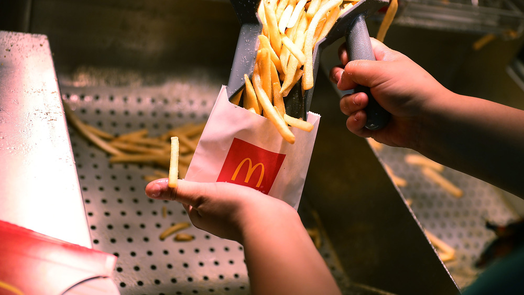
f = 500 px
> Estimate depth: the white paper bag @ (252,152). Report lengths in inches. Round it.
19 in
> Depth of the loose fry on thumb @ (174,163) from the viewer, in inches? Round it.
17 in
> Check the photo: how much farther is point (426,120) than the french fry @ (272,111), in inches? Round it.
3 in
